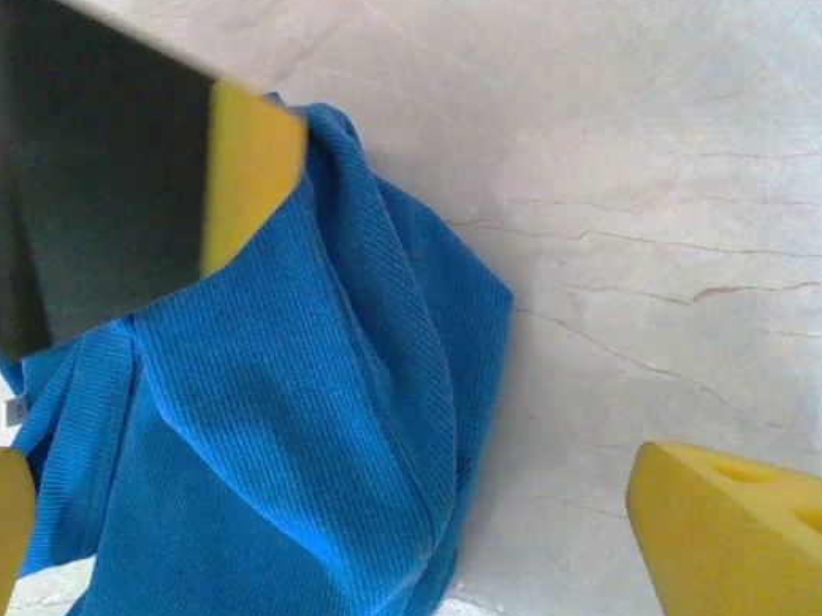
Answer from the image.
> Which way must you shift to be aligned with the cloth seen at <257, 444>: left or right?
left
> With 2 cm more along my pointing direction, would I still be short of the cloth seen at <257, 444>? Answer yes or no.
Yes.
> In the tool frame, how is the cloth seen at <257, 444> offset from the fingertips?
Left by 1.6 cm, down by 3.5 cm, forward by 4.3 cm.
